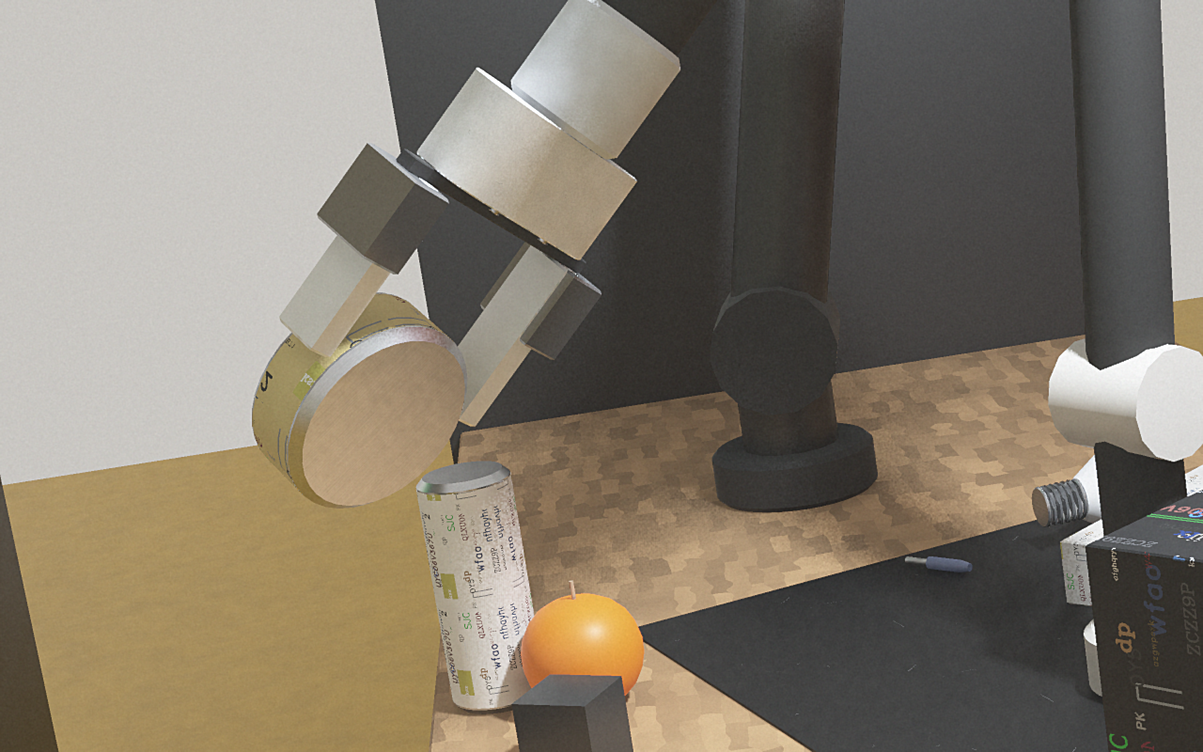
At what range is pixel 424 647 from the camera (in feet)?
13.171

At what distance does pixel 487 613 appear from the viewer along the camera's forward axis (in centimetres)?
130.2

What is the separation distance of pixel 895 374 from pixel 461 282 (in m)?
0.373

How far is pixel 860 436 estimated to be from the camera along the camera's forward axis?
1659 mm

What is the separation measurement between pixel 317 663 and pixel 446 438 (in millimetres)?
3117

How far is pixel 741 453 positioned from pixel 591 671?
422 mm

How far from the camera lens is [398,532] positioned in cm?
478.0

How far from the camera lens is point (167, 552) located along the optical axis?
4.907 meters

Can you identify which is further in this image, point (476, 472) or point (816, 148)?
point (816, 148)

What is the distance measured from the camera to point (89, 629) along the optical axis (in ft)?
14.545

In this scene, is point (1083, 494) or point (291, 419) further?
point (1083, 494)

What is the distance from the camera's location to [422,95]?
196.7 cm

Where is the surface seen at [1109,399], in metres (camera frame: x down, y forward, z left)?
(0.012, 1.146, -0.246)

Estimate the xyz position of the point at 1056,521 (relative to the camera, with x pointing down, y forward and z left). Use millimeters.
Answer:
(88, 1434, -276)

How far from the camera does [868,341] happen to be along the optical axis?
202.3 cm

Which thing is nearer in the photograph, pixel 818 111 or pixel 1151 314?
pixel 1151 314

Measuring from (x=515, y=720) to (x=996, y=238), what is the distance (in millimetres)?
937
